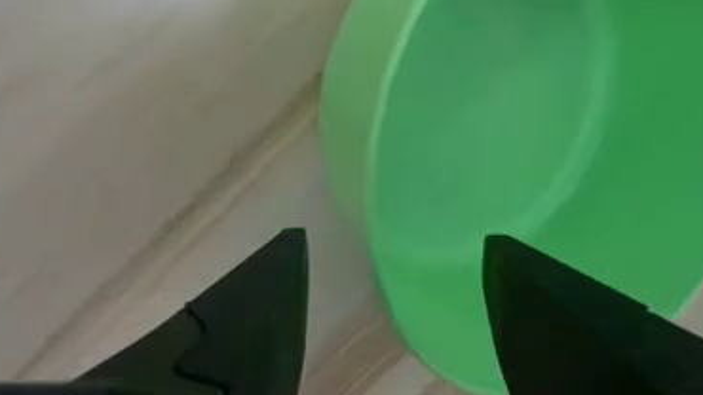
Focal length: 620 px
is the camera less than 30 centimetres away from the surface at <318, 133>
Yes

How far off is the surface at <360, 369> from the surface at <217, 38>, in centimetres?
The distance is about 10.2 centimetres.

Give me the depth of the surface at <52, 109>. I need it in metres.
I'd estimate 0.116 metres.

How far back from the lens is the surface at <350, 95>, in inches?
About 4.3 inches from the camera.

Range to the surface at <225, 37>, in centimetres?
I'd estimate 12.7 centimetres.

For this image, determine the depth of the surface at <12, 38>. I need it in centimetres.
The depth is 10.9 centimetres.

